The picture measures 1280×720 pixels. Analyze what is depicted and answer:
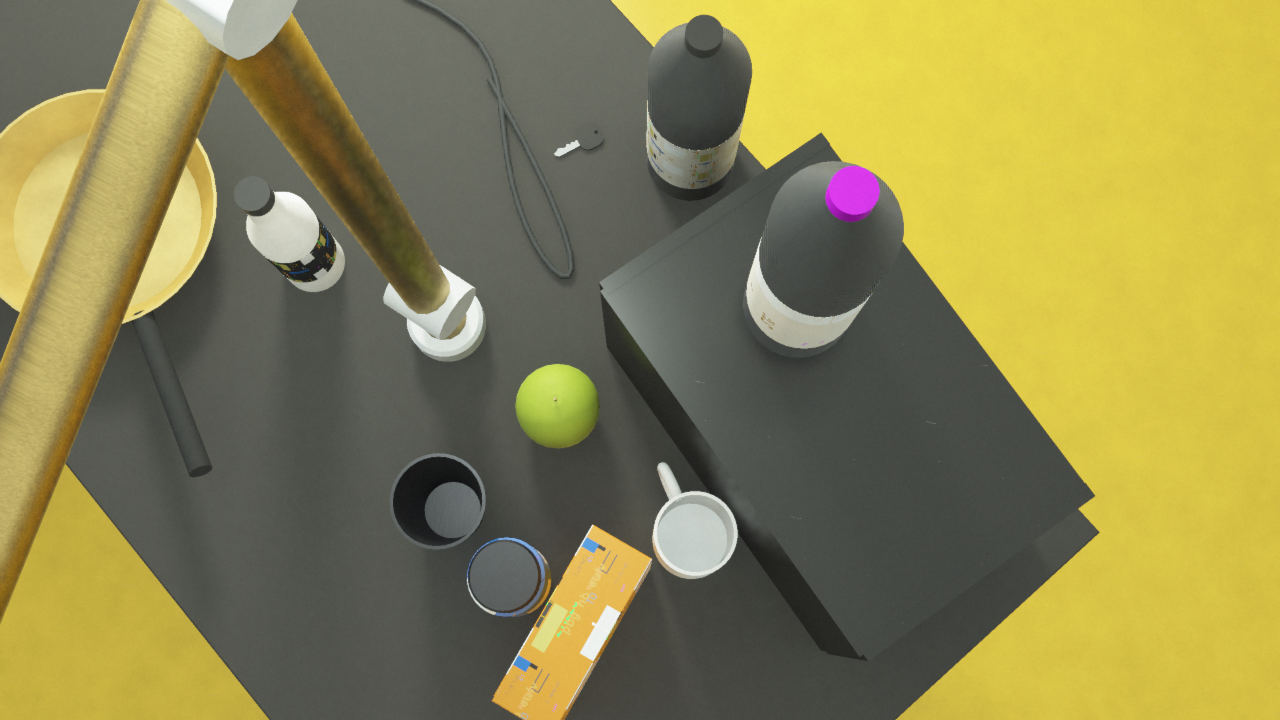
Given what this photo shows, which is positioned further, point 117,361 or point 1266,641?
point 1266,641

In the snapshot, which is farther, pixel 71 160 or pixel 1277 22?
pixel 1277 22

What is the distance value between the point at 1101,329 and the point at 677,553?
927mm

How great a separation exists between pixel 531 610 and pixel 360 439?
0.239 meters

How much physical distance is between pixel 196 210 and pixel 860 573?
750mm

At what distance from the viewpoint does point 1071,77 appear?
2.075m

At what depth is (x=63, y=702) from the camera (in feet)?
6.285

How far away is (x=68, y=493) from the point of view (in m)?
1.966

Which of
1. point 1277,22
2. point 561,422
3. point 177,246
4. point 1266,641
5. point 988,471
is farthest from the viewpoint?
point 1277,22

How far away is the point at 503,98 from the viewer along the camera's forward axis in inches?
56.44

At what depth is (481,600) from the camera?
1231 mm

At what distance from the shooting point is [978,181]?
204.7 cm

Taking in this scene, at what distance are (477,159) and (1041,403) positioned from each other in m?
0.952

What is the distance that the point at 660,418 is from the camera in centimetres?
135.0

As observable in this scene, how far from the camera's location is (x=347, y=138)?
2.698ft

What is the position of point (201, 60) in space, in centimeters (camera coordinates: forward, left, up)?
(62.0, 19.1, 13.0)

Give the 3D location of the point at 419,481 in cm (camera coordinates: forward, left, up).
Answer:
(131.2, 20.3, -11.2)
